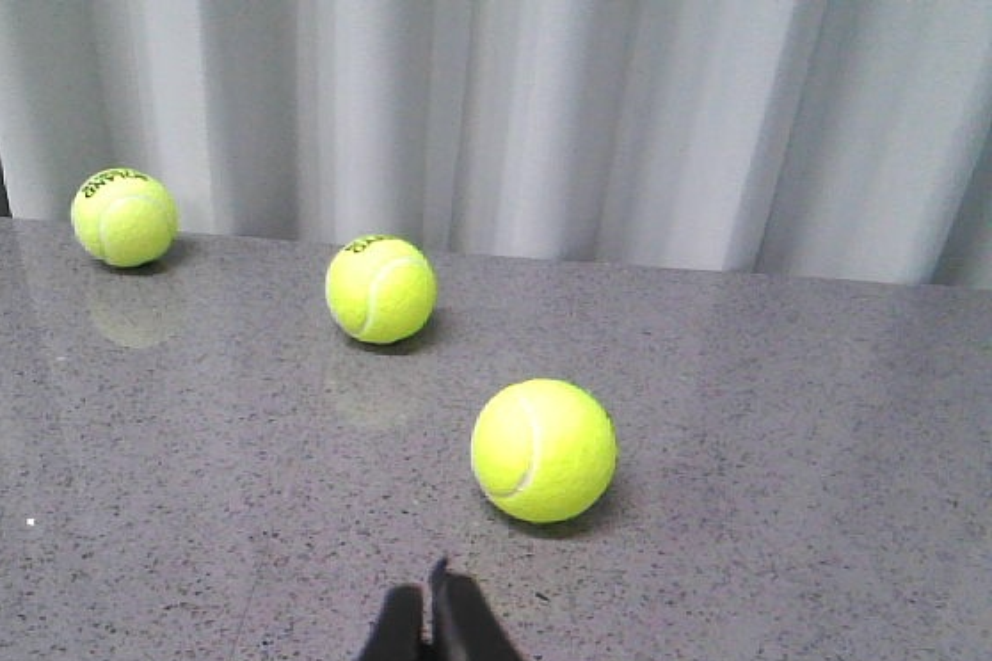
How far should the jaws open to grab the tennis ball near <543, 439>? A rough figure will do.
That'd be about 64 mm.
Distance of the tennis ball near <543, 439> from the lens? A rough figure will do.
It's roughly 378 mm from the lens.
